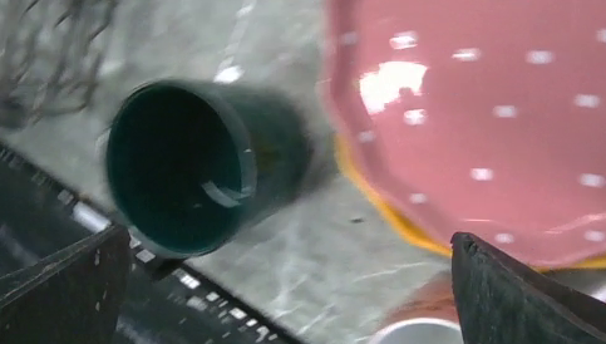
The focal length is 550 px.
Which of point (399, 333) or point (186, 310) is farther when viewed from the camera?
point (186, 310)

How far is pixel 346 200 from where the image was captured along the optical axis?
32.7 centimetres

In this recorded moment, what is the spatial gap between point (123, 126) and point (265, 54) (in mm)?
98

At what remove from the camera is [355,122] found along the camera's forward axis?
0.944 feet

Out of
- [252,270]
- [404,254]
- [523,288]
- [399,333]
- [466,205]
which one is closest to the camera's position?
[523,288]

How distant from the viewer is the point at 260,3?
327 mm

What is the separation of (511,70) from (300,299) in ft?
0.620

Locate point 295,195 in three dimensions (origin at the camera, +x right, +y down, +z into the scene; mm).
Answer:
(-5, 14, 339)

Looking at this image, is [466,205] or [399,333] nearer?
[399,333]

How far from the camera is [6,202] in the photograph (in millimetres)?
430

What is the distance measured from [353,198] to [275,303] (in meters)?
0.090

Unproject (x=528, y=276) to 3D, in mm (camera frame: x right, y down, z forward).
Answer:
(44, 20, 105)

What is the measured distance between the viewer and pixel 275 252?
351mm

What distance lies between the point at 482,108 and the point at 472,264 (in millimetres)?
156

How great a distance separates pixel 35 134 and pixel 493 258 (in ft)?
1.259

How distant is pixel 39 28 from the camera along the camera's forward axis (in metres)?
0.390

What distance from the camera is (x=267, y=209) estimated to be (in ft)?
0.979

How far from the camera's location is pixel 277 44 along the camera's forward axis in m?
0.327

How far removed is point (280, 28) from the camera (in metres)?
0.325

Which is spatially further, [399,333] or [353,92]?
[353,92]

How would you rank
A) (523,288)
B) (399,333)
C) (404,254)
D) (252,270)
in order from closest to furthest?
(523,288) → (399,333) → (404,254) → (252,270)

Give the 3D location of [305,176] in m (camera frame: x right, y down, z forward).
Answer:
(0.002, 0.003, 0.334)

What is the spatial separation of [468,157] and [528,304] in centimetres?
18.8
